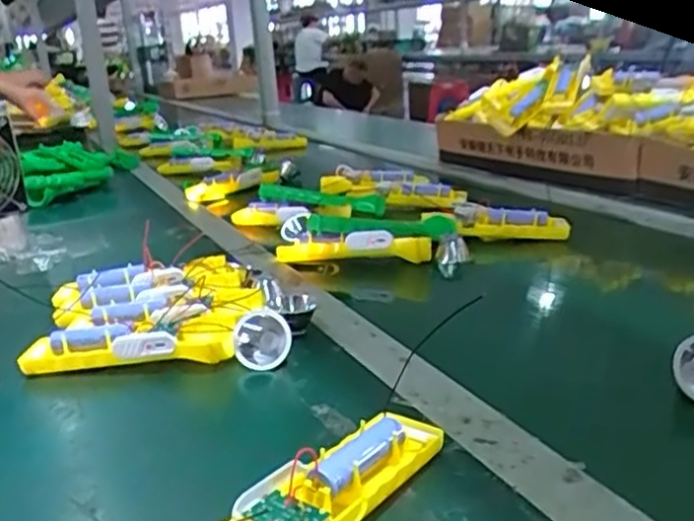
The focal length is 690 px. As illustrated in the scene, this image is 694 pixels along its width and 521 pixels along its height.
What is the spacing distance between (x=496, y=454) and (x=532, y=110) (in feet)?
2.219

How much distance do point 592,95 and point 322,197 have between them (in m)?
0.494

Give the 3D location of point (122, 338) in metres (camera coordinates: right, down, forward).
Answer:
(-0.167, 0.058, 0.506)

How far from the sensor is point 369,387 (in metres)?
0.476

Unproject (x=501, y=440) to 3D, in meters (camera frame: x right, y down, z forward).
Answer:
(0.090, 0.105, 0.403)

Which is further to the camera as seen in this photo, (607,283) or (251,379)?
(607,283)

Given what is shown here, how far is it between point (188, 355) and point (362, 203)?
39.5cm

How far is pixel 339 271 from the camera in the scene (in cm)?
71.9

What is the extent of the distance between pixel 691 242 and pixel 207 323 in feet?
2.018

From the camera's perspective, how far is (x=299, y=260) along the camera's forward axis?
2.348ft

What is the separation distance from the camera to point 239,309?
553 millimetres

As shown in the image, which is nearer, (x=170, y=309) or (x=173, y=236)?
(x=170, y=309)

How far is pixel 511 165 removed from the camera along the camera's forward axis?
1058 mm

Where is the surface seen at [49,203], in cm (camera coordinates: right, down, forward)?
(-47.5, -9.1, 108.4)

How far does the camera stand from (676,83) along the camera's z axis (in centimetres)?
111.6

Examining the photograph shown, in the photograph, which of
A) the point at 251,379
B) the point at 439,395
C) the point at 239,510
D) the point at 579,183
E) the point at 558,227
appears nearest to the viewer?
the point at 239,510

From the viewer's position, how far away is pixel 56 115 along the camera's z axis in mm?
1729

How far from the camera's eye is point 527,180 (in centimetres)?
101.5

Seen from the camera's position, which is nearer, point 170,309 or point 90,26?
point 170,309

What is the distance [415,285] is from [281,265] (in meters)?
0.142

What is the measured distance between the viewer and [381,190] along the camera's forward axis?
933mm

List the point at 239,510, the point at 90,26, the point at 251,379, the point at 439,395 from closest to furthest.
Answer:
the point at 239,510 → the point at 439,395 → the point at 251,379 → the point at 90,26

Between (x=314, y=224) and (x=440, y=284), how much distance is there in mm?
147
